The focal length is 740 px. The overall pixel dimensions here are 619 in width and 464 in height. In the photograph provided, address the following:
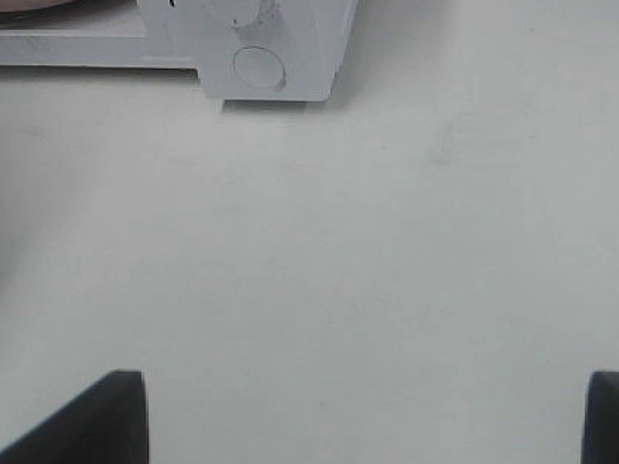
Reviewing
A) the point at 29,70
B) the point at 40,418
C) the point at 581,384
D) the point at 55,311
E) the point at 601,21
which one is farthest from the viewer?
the point at 29,70

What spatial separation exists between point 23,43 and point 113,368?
289mm

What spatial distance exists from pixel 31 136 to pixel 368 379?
335 millimetres

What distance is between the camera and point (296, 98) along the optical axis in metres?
0.534

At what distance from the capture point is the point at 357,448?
0.371 m

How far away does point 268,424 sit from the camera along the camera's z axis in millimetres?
388

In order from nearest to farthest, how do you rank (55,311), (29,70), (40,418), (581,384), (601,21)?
(581,384) → (40,418) → (55,311) → (601,21) → (29,70)

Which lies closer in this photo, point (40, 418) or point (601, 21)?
point (40, 418)

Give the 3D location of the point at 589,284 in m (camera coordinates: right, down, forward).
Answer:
(0.159, 0.030, 0.412)

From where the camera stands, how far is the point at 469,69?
0.558 m

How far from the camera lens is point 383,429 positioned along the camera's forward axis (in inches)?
14.78

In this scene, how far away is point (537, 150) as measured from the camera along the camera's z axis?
489 mm

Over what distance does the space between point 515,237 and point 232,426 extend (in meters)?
0.198

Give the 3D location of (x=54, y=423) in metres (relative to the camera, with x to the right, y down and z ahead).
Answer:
(-0.033, 0.025, 0.100)

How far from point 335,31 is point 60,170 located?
219 millimetres

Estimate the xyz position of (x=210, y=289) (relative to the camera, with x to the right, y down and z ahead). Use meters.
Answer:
(-0.059, 0.034, 0.453)

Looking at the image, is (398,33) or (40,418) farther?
(398,33)

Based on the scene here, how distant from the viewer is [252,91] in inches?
21.08

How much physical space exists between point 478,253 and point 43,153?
1.065 ft

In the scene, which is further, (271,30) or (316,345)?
(271,30)

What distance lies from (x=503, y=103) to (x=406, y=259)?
15.8 centimetres

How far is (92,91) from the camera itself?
1.977 feet

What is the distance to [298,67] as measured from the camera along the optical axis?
0.511m
